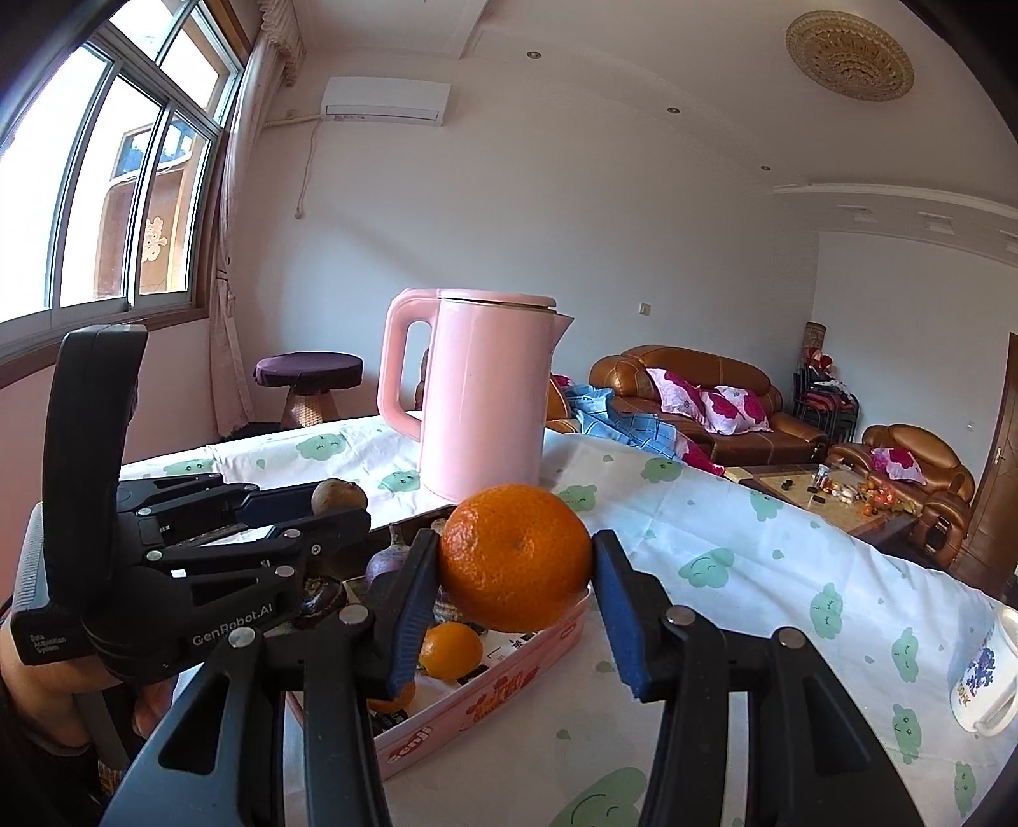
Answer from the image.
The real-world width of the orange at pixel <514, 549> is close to 4 centimetres.
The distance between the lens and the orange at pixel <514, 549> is 10 centimetres.
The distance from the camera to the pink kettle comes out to 38 centimetres.
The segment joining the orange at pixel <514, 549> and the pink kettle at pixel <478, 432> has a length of 28 centimetres.
